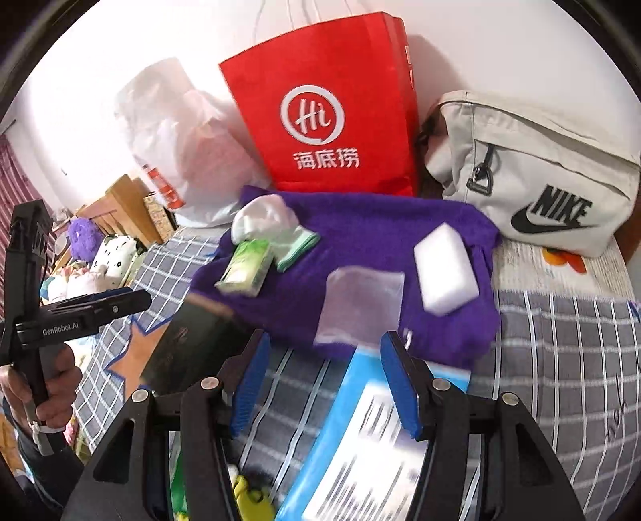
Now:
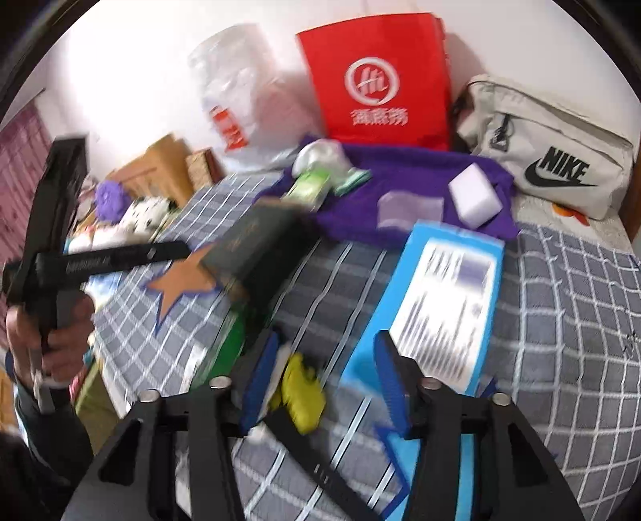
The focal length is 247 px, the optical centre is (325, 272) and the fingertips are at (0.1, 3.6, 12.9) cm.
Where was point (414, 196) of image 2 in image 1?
[369, 271]
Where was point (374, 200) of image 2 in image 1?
[322, 277]
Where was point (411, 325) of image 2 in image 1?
[335, 492]
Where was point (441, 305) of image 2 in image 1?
[372, 471]
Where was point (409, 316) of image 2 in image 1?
[335, 482]
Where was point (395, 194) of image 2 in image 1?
[345, 270]
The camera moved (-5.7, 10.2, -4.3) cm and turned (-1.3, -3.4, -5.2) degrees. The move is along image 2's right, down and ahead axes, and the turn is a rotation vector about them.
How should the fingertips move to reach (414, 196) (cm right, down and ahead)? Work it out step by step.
Same point in image 1: (369, 271)
Lens distortion: too large to triangulate
Depth: about 31.3 cm
Right of the camera: about 12.2 cm
Down from the camera: about -10.5 cm
From the fingertips = (right, down, depth) - fingertips = (12.2, -10.5, 31.3) - (0.1, 3.6, 12.9) = (12.1, -14.1, 18.4) cm
Is that point where the fingertips would close? no
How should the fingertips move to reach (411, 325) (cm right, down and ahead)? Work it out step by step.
Same point in image 1: (335, 492)
Lens distortion: too large to triangulate
Depth: about 15.8 cm
Right of the camera: about 5.8 cm
Down from the camera: about 3.6 cm
From the fingertips = (right, down, depth) - fingertips = (5.8, 3.6, 15.8) - (0.1, 3.6, 12.9) = (5.7, 0.0, 2.9) cm
Is that point where the fingertips would close? no
